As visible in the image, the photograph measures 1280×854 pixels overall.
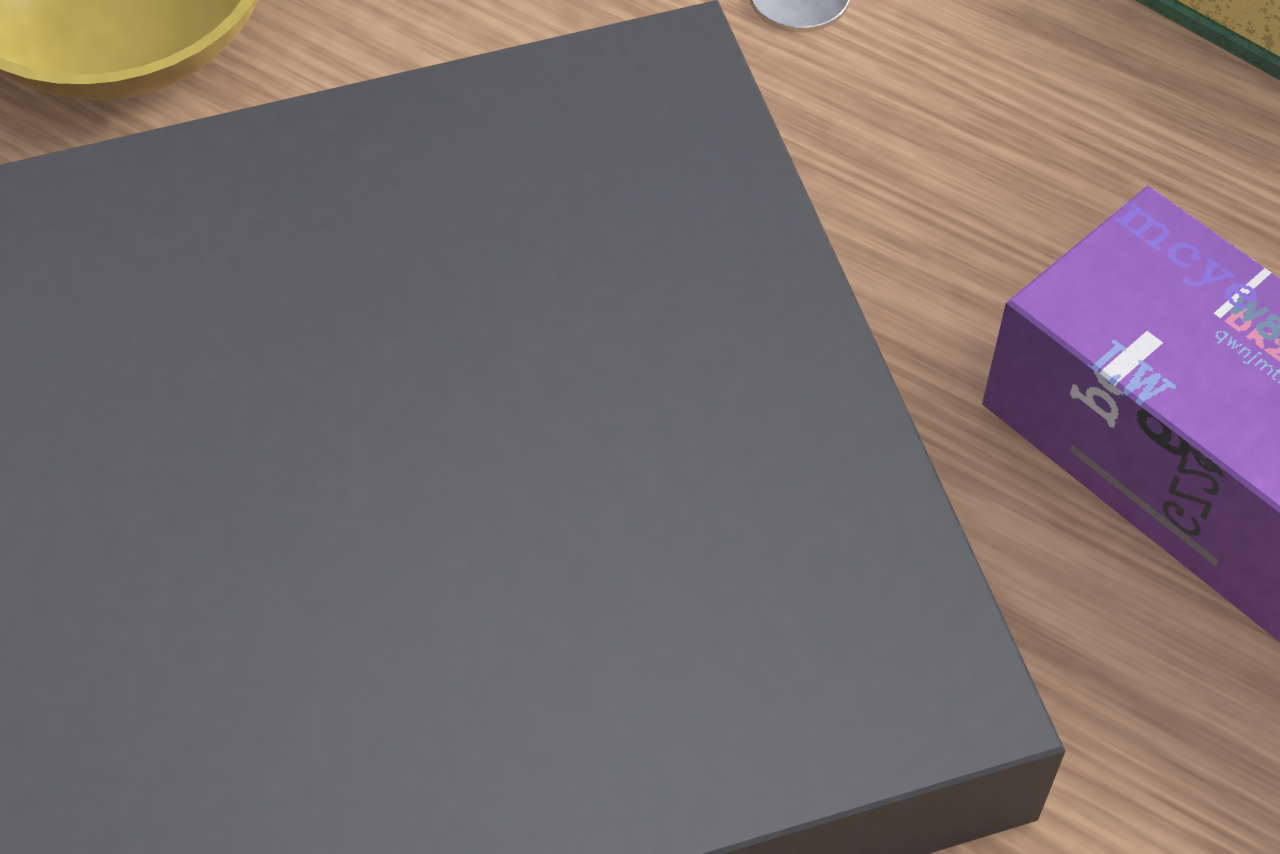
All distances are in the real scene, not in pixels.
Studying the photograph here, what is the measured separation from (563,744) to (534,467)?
0.060m

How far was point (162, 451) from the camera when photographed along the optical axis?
15.63 inches

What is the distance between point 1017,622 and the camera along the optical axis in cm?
41.2

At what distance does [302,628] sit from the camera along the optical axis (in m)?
0.375

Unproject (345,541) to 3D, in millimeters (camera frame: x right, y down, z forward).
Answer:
(-57, 22, 385)

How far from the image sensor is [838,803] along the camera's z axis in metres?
0.355

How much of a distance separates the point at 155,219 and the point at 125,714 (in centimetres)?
11.7

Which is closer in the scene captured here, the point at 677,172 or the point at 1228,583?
the point at 1228,583

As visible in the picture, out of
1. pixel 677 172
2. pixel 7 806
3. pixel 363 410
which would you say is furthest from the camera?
pixel 677 172

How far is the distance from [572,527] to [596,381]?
0.113 feet

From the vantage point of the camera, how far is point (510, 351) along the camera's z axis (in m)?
0.410

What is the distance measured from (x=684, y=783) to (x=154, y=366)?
0.141 metres

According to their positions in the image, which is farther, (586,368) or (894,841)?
(586,368)

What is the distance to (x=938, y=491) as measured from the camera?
0.390 metres

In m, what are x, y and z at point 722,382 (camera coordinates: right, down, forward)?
(0.017, -0.009, 0.405)

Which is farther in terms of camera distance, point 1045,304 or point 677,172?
point 677,172

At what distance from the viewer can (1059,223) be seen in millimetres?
470

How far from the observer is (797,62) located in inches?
19.66

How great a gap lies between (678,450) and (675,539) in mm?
20

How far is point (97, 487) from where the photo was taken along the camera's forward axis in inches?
15.46

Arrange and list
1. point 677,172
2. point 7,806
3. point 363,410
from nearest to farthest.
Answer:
point 7,806
point 363,410
point 677,172

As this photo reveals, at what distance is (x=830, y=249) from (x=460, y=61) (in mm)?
98

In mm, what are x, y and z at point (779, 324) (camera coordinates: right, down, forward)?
(29, -21, 413)
